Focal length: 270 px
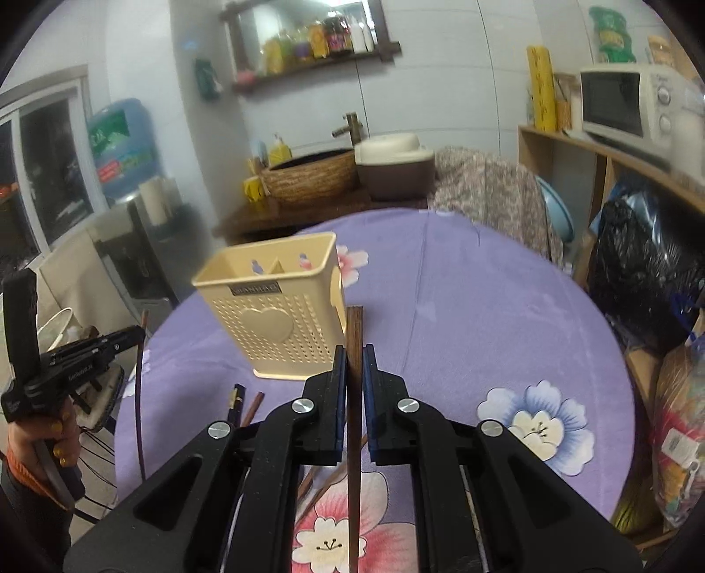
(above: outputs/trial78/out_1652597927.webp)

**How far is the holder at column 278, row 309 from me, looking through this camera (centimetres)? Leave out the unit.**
24.0

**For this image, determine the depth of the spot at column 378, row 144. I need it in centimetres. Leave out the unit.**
67.2

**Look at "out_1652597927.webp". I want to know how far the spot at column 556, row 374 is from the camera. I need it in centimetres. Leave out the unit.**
23.4

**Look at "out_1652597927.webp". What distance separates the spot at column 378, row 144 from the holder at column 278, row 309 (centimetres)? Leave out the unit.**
60.8

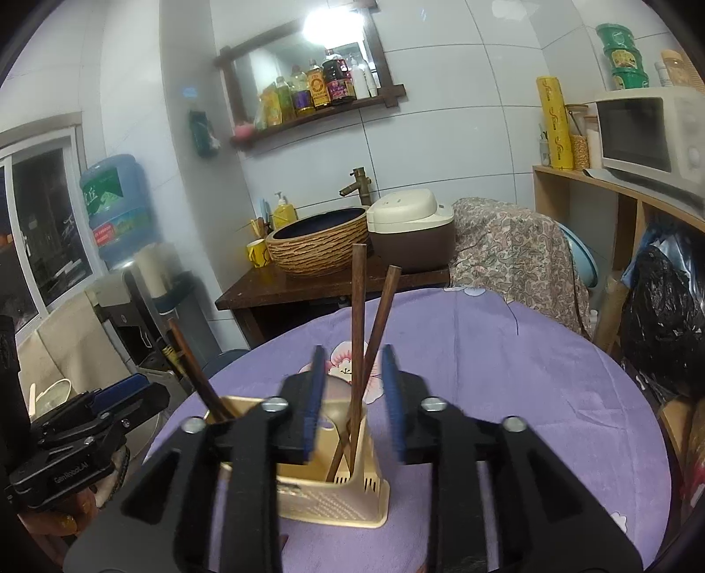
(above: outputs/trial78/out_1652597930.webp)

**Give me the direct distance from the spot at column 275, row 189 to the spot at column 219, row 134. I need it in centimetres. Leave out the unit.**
37.9

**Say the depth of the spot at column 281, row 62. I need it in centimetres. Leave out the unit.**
86.5

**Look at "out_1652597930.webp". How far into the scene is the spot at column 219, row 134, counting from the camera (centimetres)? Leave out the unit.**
95.0

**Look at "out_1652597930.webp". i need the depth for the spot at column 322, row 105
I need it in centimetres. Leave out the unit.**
87.3

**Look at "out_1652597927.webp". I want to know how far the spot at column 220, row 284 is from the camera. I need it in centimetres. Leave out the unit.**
22.9

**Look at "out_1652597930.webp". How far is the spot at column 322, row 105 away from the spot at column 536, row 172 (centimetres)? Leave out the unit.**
92.3

